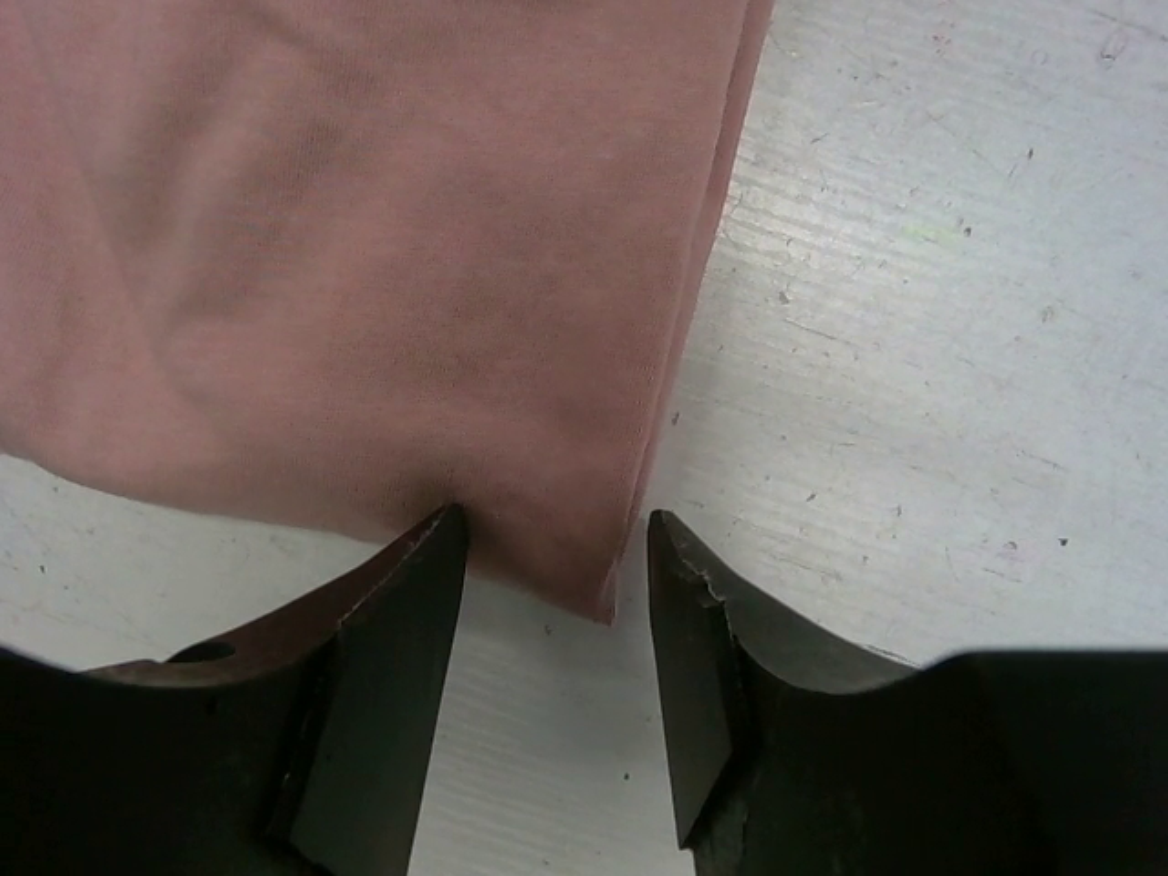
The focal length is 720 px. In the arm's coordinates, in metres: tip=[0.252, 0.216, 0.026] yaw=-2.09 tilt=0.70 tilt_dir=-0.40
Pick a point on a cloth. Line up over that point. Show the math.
Cloth: at (354, 263)
Where the gripper would land: (555, 526)
Gap right in the picture ≈ -0.039 m
Gap up in the picture ≈ 0.054 m
Picture right, in the arm's axes = (cos(yaw), sin(yaw)) = (cos(-2.09), sin(-2.09)) = (-0.496, -0.868)
Picture up, in the arm's axes = (-sin(yaw), cos(yaw)) = (0.868, -0.496)
Move = gap right × picture right + gap up × picture up = -0.039 × (-0.496, -0.868) + 0.054 × (0.868, -0.496) = (0.066, 0.007) m
New position = tip + move = (0.252, 0.216) + (0.066, 0.007) = (0.318, 0.223) m
Distance to move = √(0.066² + 0.007²) = 0.066 m
Already lined up (within 0.02 m)? 0.066 ≥ 0.02, so no
